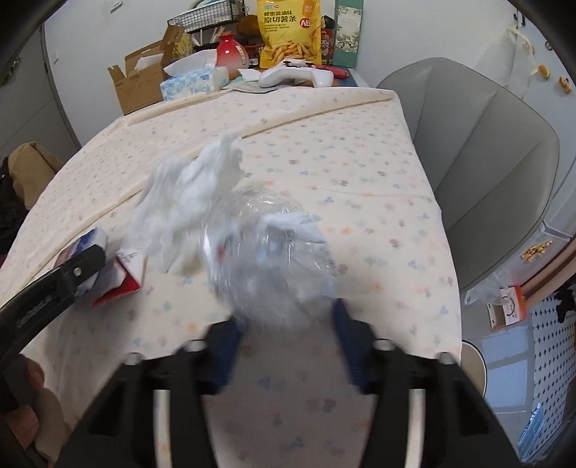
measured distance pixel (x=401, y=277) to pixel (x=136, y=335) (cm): 18.9
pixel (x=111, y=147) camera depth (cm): 28.2
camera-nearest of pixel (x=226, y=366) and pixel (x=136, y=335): pixel (x=226, y=366)
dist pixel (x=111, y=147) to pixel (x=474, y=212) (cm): 71.1
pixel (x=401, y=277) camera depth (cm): 13.8
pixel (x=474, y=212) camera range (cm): 31.9
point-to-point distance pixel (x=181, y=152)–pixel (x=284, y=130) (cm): 12.8
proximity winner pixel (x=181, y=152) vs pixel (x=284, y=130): pixel (x=181, y=152)
